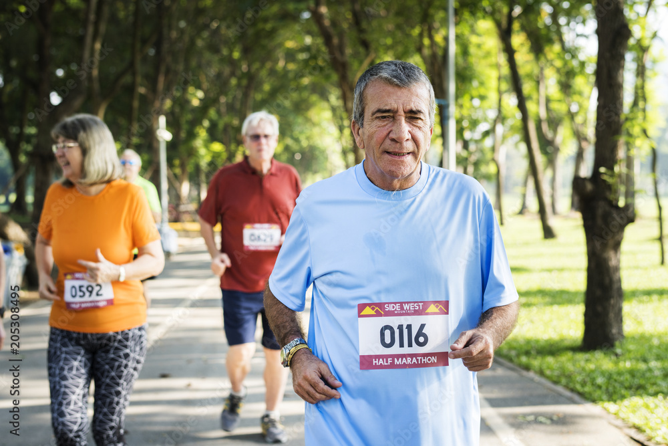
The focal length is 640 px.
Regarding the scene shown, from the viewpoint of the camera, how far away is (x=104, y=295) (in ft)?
11.8

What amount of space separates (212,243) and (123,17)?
69.4ft

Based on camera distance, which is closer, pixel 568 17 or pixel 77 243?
pixel 77 243

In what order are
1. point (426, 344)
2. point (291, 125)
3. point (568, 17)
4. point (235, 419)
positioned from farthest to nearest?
point (291, 125)
point (568, 17)
point (235, 419)
point (426, 344)

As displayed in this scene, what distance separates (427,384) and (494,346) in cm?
26

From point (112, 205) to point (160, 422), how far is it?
2358 millimetres

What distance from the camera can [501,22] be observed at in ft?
61.4

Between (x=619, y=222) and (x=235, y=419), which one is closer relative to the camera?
(x=235, y=419)

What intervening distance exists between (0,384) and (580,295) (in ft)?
31.5

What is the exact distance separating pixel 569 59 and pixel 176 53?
14215 mm

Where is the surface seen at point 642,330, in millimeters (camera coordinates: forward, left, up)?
(8594, -4120, -1434)

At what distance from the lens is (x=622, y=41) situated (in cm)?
695

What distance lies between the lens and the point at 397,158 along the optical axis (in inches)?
88.0

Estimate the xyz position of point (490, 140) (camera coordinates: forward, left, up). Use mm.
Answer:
(37844, -9198, 4864)

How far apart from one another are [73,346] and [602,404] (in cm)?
435

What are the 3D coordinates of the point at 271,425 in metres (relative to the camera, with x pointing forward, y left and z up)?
(4.84, 0.47, -1.52)

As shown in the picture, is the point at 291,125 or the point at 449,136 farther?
the point at 291,125

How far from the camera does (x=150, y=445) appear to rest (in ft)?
15.6

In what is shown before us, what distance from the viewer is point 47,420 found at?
5.36 metres

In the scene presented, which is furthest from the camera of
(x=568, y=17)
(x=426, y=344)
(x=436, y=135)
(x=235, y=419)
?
(x=436, y=135)

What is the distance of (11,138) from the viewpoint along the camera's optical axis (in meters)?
31.2

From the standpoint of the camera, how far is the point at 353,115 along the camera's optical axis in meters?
2.43

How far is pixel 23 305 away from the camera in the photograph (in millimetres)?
11344
